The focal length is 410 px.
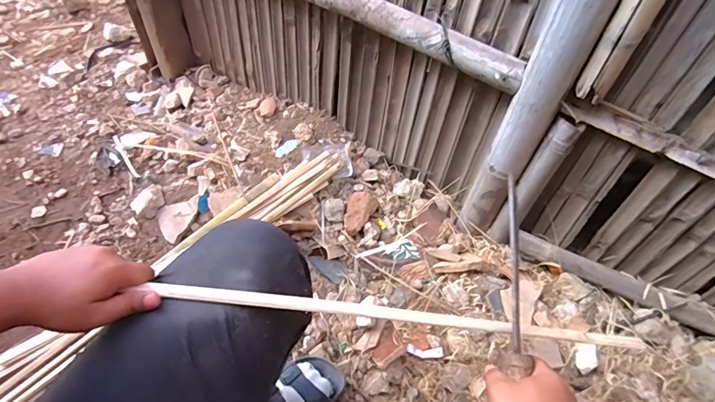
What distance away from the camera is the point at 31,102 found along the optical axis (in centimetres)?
113.9

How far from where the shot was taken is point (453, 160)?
0.946 m

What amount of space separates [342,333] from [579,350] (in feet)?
1.508

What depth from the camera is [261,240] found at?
1.597 ft

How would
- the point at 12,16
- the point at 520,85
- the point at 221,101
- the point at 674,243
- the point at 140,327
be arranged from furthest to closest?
the point at 12,16, the point at 221,101, the point at 674,243, the point at 520,85, the point at 140,327

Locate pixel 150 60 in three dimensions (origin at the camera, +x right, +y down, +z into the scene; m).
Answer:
(-0.610, -0.416, 1.213)

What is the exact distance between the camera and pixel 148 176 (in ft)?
3.300

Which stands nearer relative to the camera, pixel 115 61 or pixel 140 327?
pixel 140 327

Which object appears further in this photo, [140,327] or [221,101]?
[221,101]

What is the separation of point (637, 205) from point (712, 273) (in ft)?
0.692

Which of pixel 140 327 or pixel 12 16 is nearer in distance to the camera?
pixel 140 327

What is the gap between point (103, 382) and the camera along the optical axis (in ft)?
1.299

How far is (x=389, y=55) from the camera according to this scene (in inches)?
34.24

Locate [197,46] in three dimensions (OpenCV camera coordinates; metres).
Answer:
(-0.456, -0.440, 1.173)

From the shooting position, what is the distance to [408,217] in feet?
3.118

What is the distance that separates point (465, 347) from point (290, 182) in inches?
19.99

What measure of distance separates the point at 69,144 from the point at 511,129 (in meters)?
1.076

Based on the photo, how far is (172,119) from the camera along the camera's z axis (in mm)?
1105

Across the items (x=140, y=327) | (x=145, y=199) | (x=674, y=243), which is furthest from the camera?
(x=145, y=199)

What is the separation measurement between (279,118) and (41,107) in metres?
0.670

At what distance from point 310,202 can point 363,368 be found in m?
0.371

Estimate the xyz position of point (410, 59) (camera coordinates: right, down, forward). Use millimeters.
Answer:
(108, -290, 840)

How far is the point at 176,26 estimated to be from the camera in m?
1.140
